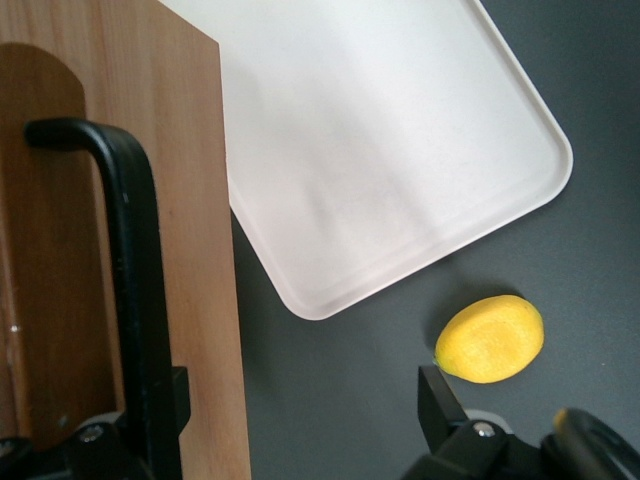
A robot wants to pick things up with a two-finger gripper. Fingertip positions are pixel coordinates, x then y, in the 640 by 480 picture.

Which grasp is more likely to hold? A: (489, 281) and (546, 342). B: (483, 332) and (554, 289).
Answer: A

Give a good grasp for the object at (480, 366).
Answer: [[445, 294], [523, 377]]

